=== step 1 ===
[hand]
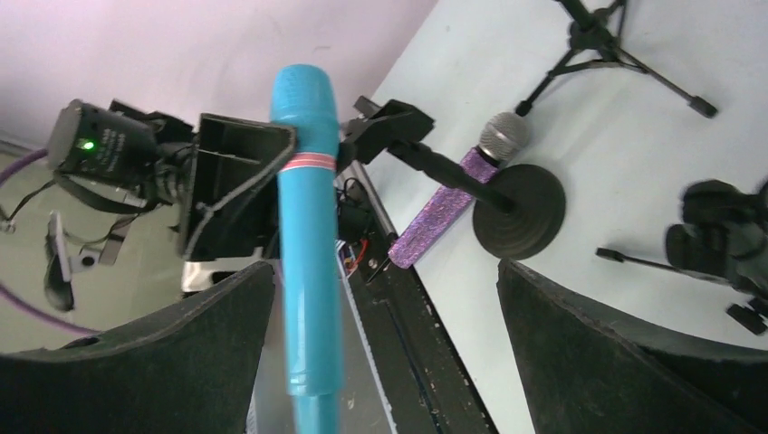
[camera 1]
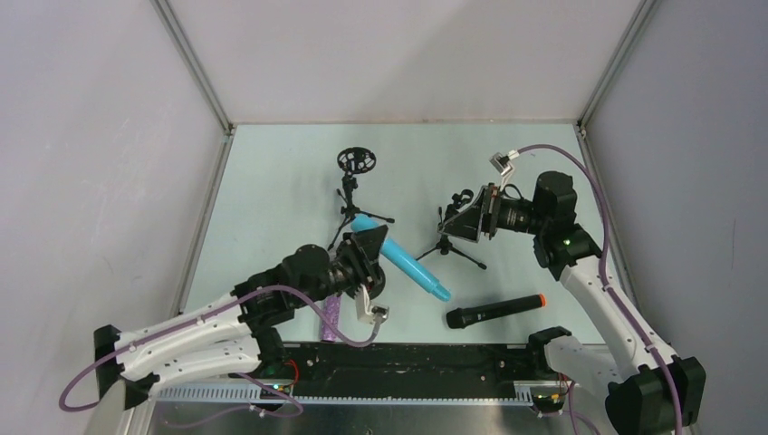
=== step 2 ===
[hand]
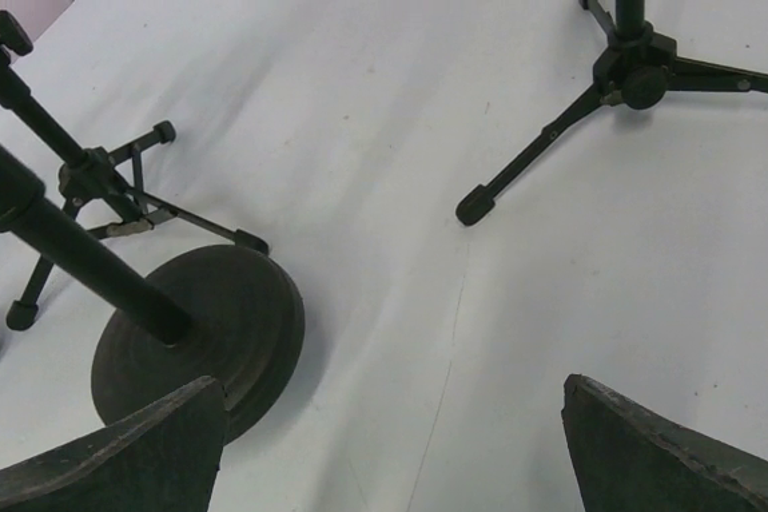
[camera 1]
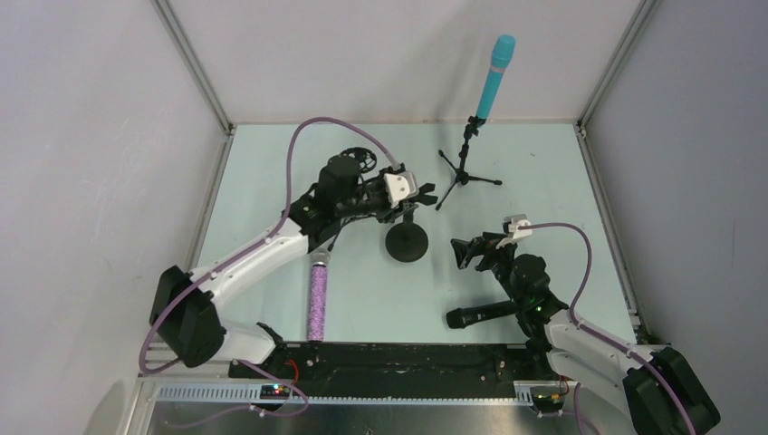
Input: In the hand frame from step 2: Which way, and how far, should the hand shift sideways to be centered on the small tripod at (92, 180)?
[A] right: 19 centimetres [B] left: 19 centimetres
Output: B
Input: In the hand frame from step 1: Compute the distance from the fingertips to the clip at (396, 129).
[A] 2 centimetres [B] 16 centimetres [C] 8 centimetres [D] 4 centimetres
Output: B
